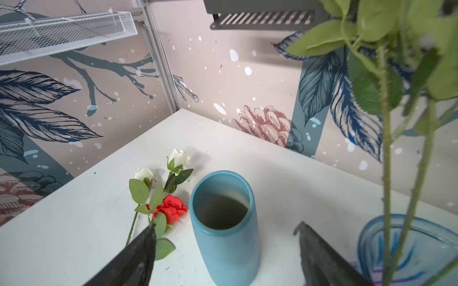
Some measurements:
- Is it false that the red flower at pixel (172, 207) is closer to the camera than the matte blue vase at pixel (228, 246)?
= yes
- If the camera may only move in a straight line, which of the matte blue vase or the red flower at pixel (172, 207) is the longer trip to bump?
= the red flower
